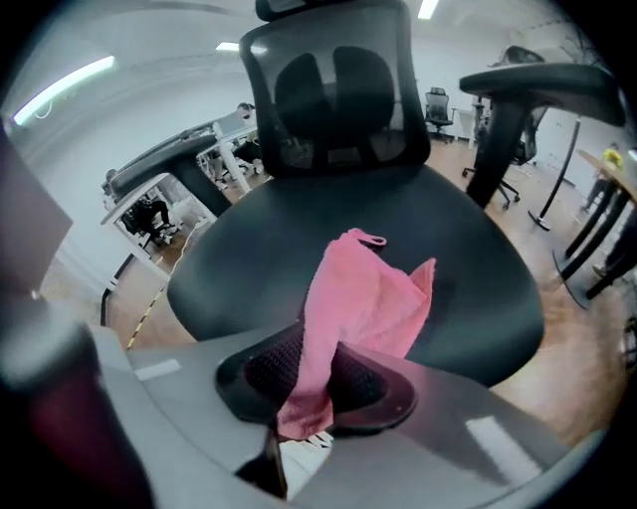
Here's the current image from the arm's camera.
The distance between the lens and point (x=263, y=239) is 20.9cm.
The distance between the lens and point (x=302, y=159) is 36.9cm.
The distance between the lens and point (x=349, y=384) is 7.1cm.
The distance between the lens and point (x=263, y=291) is 14.7cm.
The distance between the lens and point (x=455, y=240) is 12.4cm.
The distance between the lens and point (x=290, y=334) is 8.2cm.
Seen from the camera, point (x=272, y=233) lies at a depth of 21.4cm.
